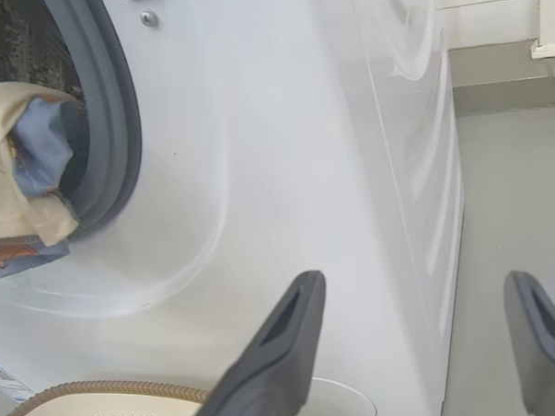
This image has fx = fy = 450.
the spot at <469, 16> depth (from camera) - 89cm
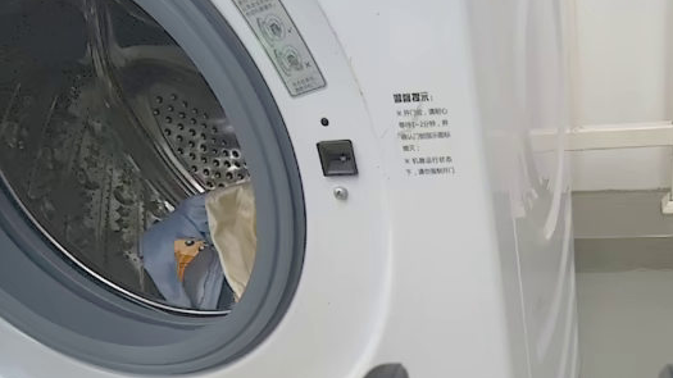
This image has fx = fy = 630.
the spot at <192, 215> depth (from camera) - 62cm
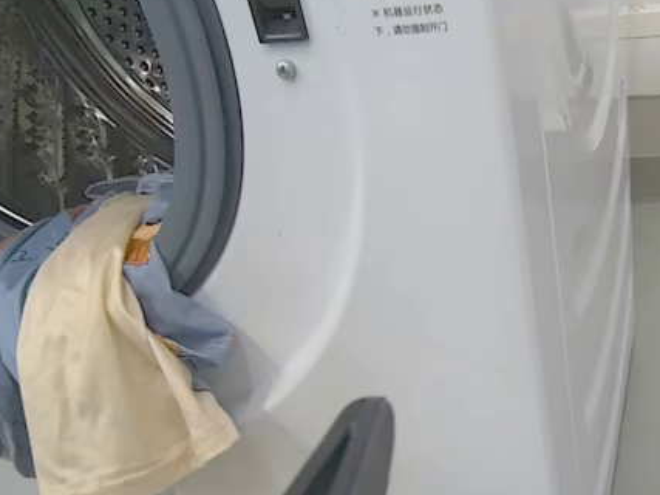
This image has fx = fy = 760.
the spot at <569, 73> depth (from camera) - 38cm
